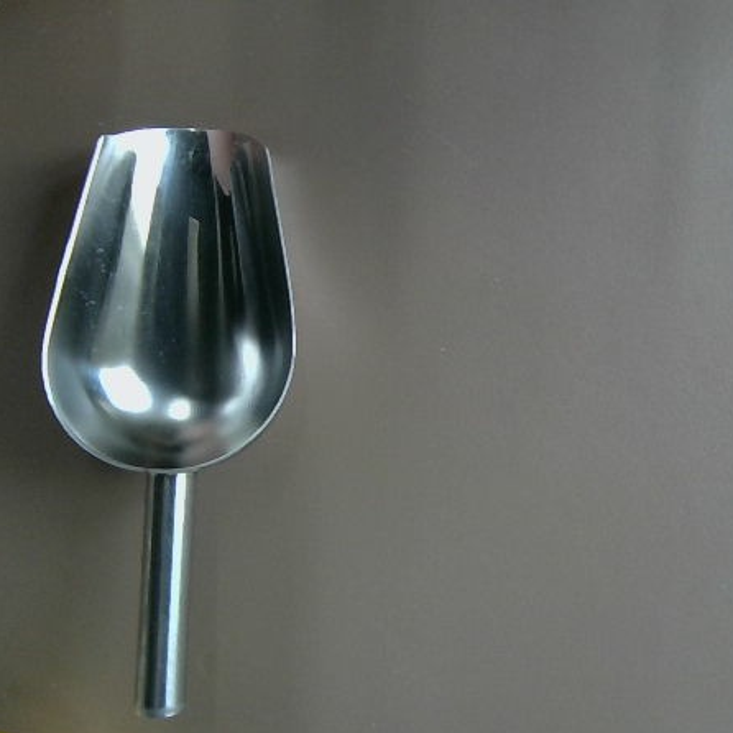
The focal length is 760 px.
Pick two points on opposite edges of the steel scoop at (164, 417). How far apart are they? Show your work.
True size ≈ 8.1 cm
Opposite edges: (44, 386), (249, 440)
Size in pixels = √((249 - 44)² + (440 - 386)²) = 212 px
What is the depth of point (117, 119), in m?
0.333
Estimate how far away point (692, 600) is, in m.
0.366
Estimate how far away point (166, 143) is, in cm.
32.5
